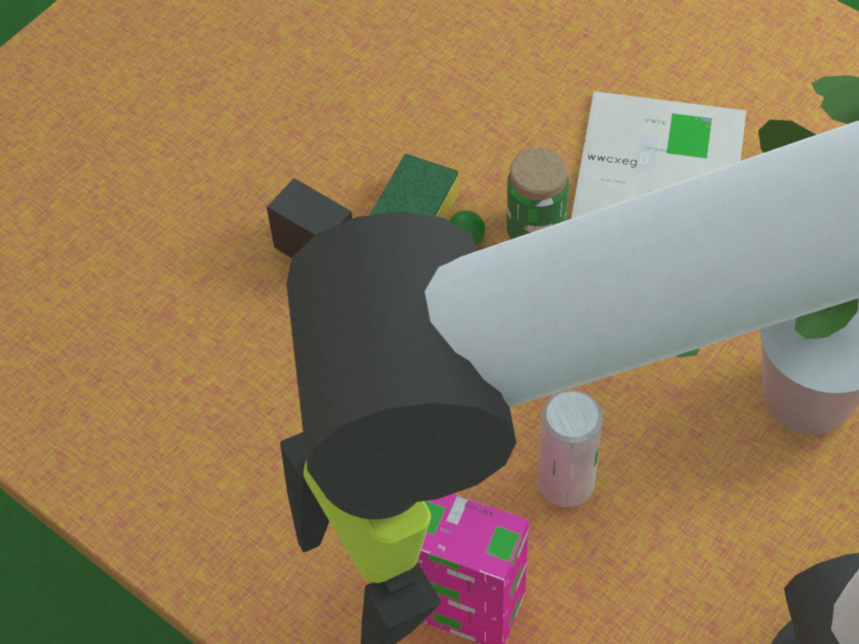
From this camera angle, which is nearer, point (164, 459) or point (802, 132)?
point (802, 132)

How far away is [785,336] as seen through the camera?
1.489 meters

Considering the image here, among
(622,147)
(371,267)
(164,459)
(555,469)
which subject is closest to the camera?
(371,267)

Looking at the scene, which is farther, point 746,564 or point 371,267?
point 746,564

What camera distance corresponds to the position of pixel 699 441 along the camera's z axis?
1559mm

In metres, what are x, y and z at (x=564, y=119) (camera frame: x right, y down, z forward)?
(0.145, -0.219, 1.774)

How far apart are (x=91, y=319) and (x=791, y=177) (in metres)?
1.017

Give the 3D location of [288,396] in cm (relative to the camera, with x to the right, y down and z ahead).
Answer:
(-13.7, 7.2, 159.9)

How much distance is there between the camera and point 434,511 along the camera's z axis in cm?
135.6

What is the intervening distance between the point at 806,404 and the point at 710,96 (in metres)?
0.433

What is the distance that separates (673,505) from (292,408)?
375 millimetres

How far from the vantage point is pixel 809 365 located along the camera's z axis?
147.2cm

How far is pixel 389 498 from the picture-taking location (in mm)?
871

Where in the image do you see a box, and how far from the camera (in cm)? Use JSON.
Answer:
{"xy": [475, 568], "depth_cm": 132.8}

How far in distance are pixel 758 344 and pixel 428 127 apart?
0.430 metres

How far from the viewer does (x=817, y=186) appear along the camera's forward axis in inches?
30.28

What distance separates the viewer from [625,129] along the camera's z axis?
175.2 centimetres

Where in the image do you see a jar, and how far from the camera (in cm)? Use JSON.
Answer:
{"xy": [536, 191], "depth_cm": 159.6}

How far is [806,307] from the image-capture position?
79.5 cm
